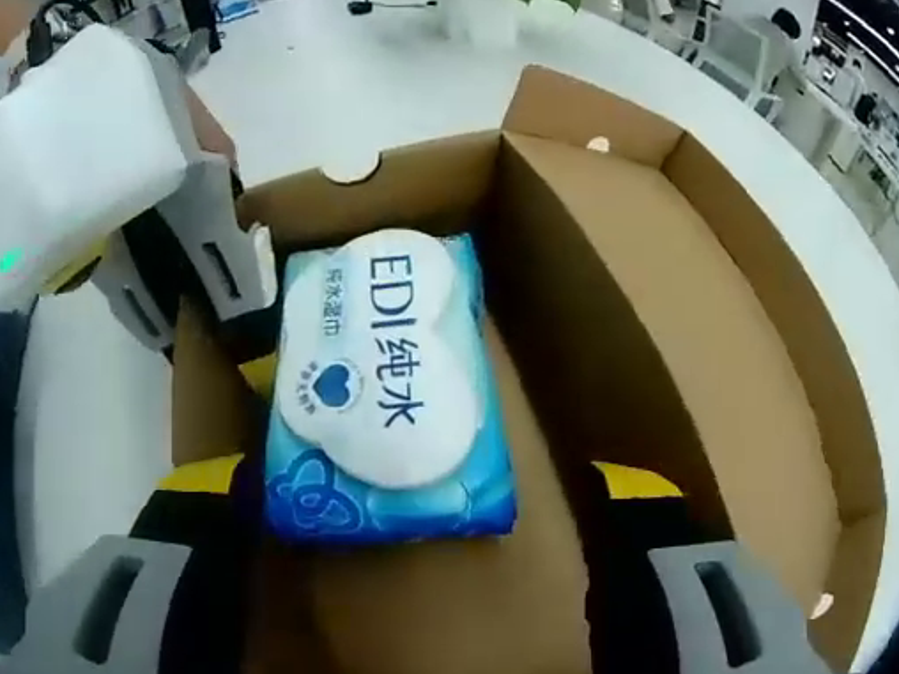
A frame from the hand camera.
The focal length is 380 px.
### Determine the physical width of the blue-and-white plastic-wrapped tissue pack. Round it.
Around 8 cm

